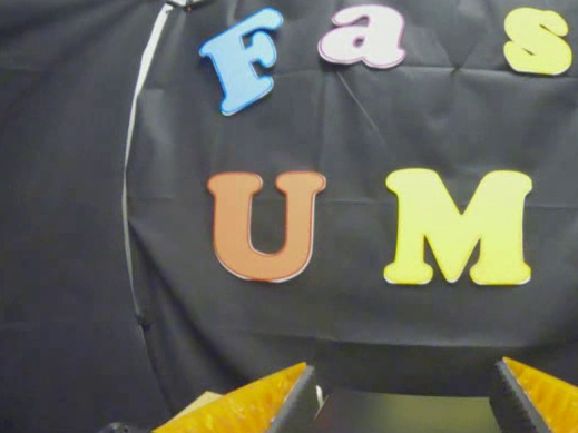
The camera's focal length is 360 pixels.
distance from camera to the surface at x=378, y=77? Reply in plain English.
The distance between the lens and the surface at x=378, y=77 is 0.800 m.
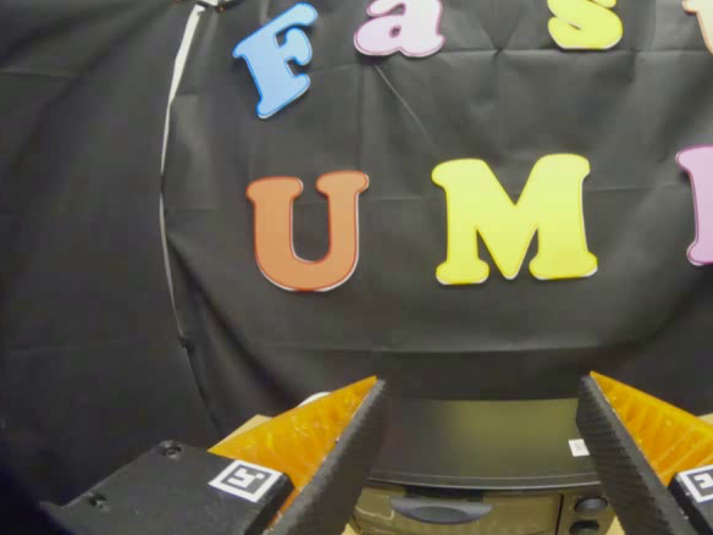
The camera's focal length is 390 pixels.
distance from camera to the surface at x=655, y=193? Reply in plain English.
The distance between the lens and the surface at x=655, y=193 is 0.620 m.
